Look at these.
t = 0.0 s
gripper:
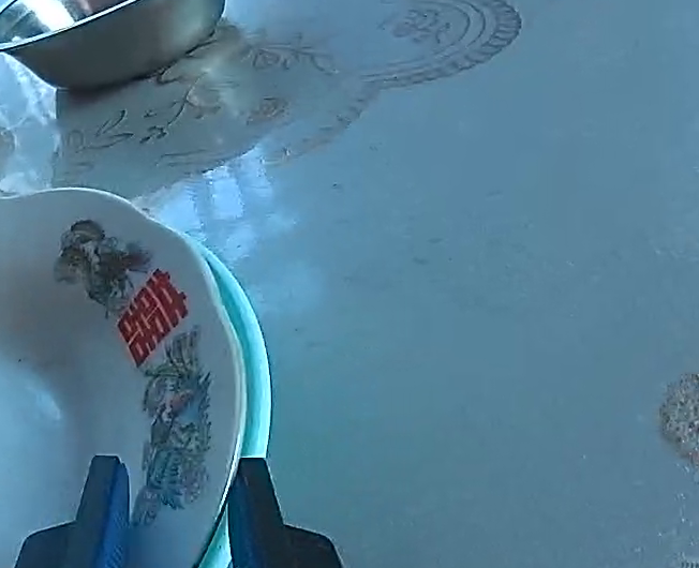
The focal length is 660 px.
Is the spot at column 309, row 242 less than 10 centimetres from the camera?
no

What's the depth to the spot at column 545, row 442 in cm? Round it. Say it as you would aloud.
fifteen centimetres

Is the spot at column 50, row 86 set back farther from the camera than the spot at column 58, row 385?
yes

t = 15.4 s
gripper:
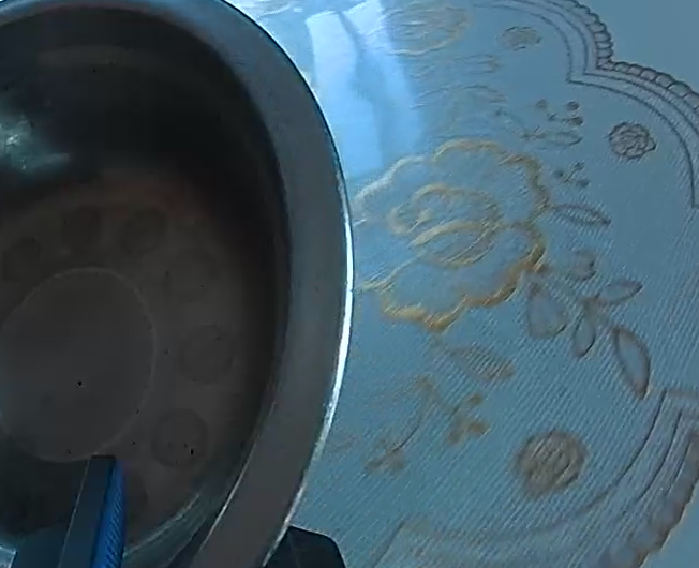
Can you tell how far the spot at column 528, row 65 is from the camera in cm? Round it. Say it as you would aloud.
thirty centimetres

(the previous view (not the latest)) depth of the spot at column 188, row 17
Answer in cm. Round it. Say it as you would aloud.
thirty-two centimetres

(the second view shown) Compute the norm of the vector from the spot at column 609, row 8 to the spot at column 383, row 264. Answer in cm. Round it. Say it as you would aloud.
twenty centimetres

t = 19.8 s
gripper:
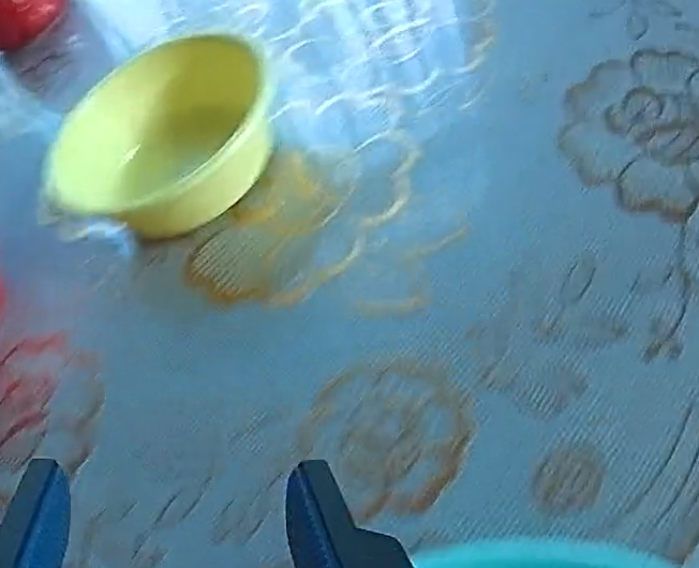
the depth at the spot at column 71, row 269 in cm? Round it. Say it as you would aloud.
thirty centimetres

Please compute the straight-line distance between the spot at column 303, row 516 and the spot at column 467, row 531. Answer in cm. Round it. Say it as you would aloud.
ten centimetres

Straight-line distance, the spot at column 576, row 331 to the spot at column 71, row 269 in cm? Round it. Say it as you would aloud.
twenty-three centimetres

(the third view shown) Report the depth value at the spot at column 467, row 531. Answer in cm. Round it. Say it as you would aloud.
nineteen centimetres

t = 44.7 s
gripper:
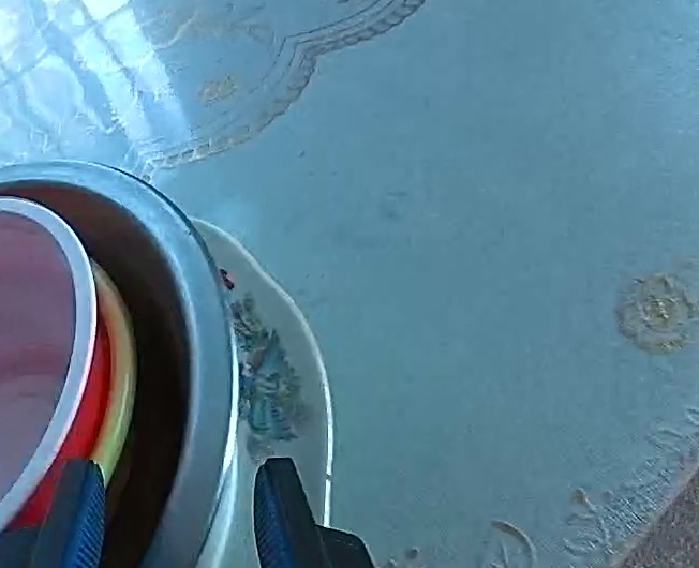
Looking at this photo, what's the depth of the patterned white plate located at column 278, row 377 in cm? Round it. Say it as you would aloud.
sixteen centimetres

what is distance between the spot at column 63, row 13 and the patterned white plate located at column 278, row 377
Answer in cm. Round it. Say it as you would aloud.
thirty-six centimetres

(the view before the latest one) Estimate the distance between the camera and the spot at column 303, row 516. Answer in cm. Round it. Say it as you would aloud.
ten centimetres

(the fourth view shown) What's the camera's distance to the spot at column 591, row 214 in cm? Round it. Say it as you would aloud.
twenty-one centimetres

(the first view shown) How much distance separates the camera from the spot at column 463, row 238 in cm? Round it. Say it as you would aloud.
twenty centimetres

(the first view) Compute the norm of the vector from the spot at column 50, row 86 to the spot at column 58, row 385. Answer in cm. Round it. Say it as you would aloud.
twenty-eight centimetres

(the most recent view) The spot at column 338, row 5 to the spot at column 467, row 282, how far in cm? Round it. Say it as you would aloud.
eighteen centimetres

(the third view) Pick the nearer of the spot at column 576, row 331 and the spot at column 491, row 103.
the spot at column 576, row 331

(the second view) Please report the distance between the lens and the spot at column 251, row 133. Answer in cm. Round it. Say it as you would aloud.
thirteen centimetres

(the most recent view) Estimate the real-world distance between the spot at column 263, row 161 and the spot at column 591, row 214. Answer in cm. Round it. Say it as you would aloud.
thirteen centimetres

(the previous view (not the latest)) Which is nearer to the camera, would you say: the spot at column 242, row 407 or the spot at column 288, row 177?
the spot at column 242, row 407

